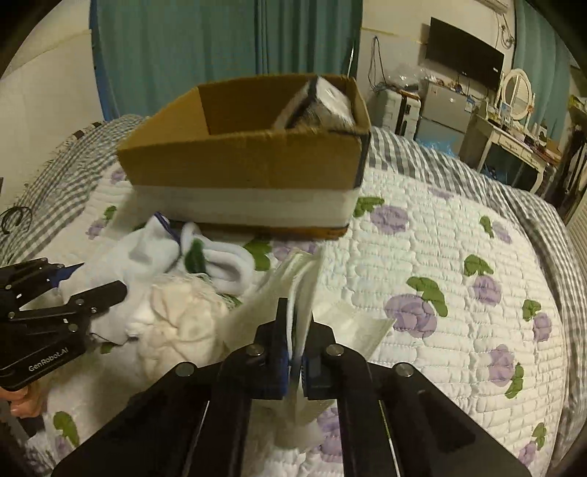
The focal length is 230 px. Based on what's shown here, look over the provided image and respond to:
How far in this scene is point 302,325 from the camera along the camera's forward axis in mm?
92

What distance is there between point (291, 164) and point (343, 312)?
0.113 m

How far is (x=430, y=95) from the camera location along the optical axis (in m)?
1.103

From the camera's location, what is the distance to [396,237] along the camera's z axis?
22.1 centimetres

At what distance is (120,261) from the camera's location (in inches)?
6.02

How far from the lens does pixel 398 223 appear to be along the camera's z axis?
0.764 feet

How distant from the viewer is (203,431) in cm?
4.0

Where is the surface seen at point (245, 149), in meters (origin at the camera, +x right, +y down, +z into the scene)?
(-0.031, -0.064, 0.137)

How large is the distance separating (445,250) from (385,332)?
0.129 m

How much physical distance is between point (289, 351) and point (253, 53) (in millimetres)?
2254

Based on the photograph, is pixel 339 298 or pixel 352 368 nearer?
pixel 352 368

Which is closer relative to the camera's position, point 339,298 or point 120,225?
point 339,298

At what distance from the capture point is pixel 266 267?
196mm

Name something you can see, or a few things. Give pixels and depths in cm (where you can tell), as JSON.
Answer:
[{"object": "box", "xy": [250, 176], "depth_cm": 15.5}, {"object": "white face mask", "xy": [297, 290]}, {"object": "mirror", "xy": [517, 92]}, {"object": "TV", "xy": [464, 64]}, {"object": "flowered quilt", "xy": [440, 275], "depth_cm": 18.9}]

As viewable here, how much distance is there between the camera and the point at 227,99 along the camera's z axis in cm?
26.4

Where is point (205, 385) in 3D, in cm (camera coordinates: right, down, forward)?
(-3.0, 4.7, 6.2)

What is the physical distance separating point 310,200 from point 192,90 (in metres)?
0.246

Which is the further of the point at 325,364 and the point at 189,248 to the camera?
the point at 189,248
